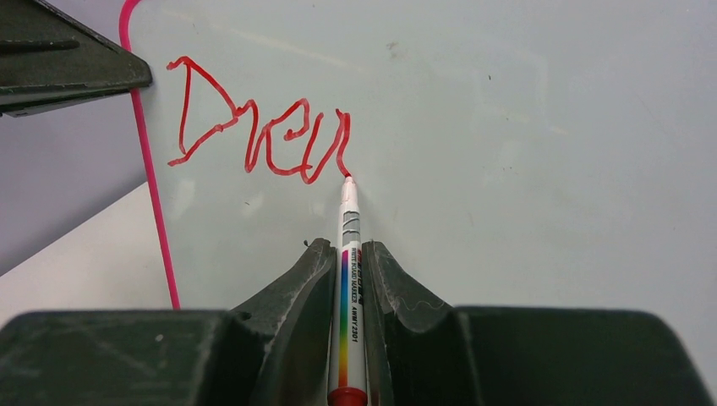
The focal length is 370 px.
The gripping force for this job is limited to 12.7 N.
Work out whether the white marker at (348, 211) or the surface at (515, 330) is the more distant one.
the white marker at (348, 211)
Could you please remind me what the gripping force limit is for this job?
The gripping force limit is 12.7 N.
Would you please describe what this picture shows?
A black gripper holds a white marker with its tip at the end of red handwriting on a pale board with a pink line along its left side.
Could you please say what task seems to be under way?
Writing on a whiteboard.
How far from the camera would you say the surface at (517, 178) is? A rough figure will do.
around 19 cm
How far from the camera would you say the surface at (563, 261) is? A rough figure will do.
around 19 cm
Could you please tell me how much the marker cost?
Sorry, the photo can't show that.
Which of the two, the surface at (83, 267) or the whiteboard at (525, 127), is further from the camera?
the surface at (83, 267)
